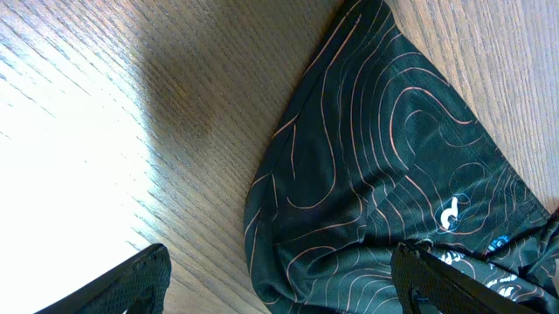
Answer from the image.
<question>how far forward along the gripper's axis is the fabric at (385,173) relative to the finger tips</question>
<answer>11.5cm</answer>
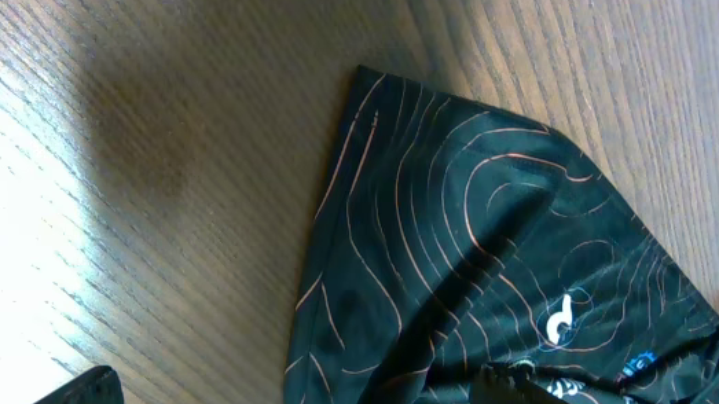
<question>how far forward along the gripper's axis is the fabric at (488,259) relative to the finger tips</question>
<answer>12.3cm</answer>
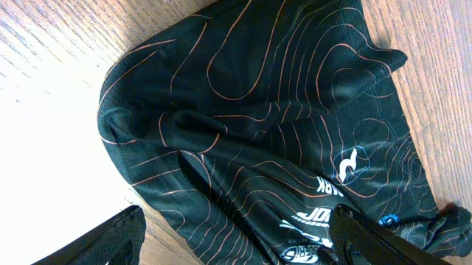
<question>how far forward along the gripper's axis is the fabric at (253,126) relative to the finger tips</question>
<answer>8.8cm</answer>
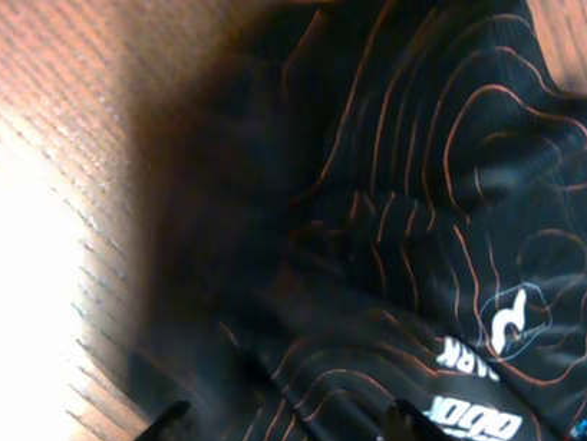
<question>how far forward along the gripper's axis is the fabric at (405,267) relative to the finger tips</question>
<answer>8.6cm</answer>
